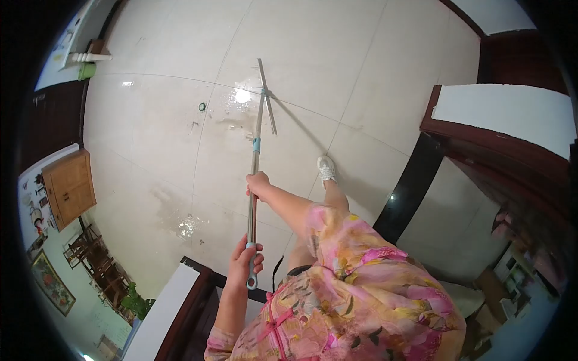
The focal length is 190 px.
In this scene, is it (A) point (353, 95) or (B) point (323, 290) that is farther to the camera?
(A) point (353, 95)

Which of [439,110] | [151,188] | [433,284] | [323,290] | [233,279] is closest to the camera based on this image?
[433,284]

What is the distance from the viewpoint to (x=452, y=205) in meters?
1.123

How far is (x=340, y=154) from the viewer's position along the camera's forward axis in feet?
3.435

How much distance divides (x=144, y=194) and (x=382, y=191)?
79.06 inches

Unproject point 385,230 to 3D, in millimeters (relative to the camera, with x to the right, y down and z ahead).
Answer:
(617, 323, 1209)

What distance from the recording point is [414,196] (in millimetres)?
1111

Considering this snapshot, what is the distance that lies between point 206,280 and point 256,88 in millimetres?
1576

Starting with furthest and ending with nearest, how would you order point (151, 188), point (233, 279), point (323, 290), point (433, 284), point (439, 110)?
1. point (151, 188)
2. point (439, 110)
3. point (233, 279)
4. point (323, 290)
5. point (433, 284)

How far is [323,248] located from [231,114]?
1.023 meters

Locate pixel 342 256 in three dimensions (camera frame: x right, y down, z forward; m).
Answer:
(0.051, 0.086, 0.211)

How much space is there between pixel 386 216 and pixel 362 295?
1.188 m

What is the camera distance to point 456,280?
3.915 feet

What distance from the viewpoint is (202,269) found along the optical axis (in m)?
1.463

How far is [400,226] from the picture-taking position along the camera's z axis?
46.85 inches

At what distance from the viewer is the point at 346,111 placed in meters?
0.957

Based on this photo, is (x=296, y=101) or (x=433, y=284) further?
(x=296, y=101)

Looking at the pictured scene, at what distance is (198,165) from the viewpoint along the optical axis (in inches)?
44.51

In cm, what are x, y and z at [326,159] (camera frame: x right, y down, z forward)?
(14.9, -15.1, 103.6)

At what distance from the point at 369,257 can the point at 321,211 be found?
0.137 m

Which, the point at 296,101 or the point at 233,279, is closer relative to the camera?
the point at 233,279

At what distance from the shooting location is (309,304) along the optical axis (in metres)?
0.186

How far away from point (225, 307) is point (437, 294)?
37.5 centimetres
